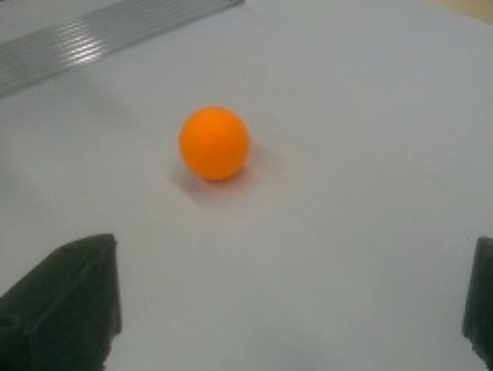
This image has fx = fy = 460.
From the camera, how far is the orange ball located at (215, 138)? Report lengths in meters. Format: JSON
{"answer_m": 0.245}
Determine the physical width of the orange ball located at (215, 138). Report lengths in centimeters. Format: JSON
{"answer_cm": 3.8}
